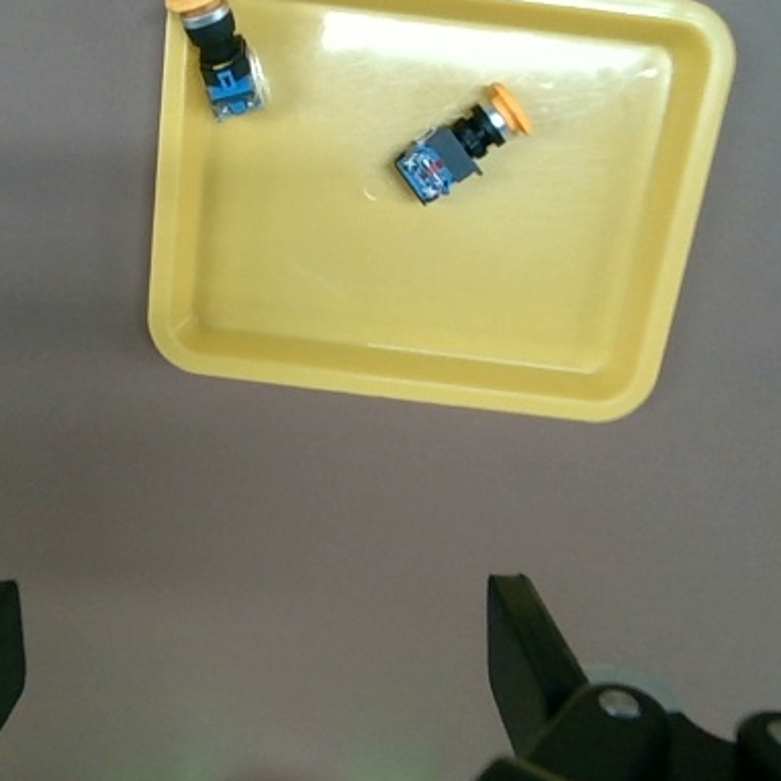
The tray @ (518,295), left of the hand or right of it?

Right.

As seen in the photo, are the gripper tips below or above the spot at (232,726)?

Above.

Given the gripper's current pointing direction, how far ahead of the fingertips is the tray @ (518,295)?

14.4 inches.

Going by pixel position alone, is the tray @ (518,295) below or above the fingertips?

Above.

